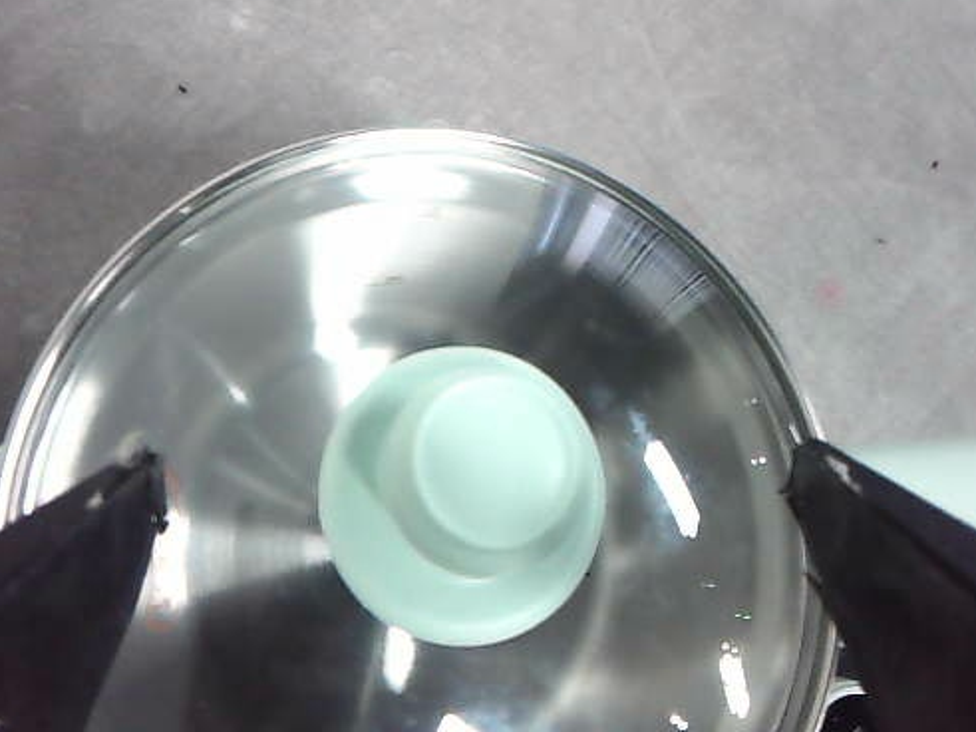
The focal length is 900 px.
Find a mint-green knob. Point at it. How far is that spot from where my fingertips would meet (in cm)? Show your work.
Where the fingertips would meet: pixel (487, 472), depth ≈ 12.3 cm
Mint-green knob: pixel (466, 486), depth ≈ 13.3 cm
Ahead = object depth − fingertip depth = 13.3 − 12.3 = 1.0 cm
Right of the fingertips ≈ -0.3 cm
Down from the fingertips ≈ 0.4 cm
Total distance = √(ahead² + right² + down²) = √(1.0² + (-0.3)² + 0.4²) = 1.1 cm
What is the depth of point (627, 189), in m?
0.202
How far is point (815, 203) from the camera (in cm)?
38.8
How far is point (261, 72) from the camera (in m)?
0.362
